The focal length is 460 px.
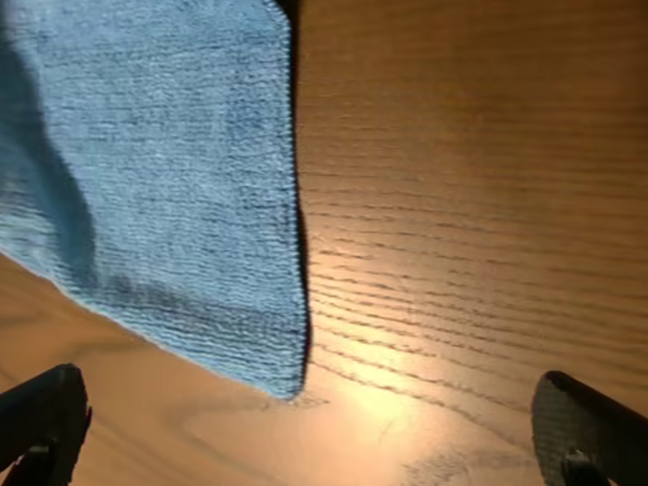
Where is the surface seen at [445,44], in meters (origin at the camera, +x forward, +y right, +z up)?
(0.154, 0.040, 0.066)

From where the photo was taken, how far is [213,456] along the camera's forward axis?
0.25m

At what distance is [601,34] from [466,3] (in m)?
0.04

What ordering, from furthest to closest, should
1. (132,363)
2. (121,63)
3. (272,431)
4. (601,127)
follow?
(132,363)
(272,431)
(121,63)
(601,127)

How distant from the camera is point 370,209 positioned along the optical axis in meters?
0.18

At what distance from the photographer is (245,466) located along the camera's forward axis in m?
0.24

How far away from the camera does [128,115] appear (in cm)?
21.4

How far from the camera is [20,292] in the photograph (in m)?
0.29

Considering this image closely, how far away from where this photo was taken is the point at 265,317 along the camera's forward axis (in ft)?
0.69

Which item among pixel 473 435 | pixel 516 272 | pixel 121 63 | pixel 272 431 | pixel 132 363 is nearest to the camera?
pixel 516 272

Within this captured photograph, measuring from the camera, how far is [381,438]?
0.20 metres

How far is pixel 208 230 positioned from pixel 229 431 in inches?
4.29

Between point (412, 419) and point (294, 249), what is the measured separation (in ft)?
0.28

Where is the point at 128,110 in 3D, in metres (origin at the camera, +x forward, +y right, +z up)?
(0.213, -0.093, 0.063)

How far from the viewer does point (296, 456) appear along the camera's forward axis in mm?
227

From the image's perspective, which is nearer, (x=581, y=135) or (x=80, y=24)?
(x=581, y=135)

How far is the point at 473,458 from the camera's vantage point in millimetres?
188

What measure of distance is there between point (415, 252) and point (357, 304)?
0.03 m

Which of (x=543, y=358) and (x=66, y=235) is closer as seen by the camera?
(x=543, y=358)

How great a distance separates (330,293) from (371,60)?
94 mm

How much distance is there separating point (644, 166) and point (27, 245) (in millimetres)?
276

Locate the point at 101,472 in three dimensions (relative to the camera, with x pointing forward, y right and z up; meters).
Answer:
(0.302, -0.149, -0.154)
